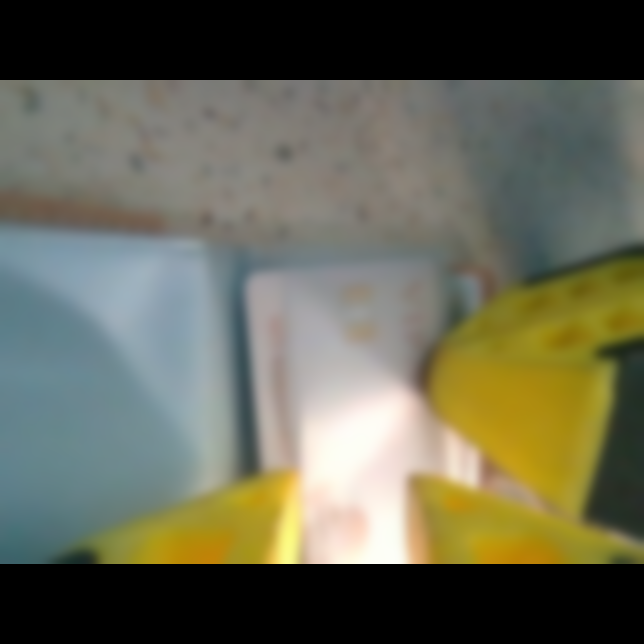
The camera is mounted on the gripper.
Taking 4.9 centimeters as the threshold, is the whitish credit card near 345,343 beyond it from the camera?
yes
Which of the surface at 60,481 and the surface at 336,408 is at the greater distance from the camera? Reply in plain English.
That would be the surface at 336,408.
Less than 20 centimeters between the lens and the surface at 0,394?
yes
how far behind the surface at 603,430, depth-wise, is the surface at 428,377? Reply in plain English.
2.7 centimeters behind.
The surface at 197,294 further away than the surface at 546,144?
no
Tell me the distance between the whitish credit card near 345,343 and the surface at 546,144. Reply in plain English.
I get 11.6 centimeters.
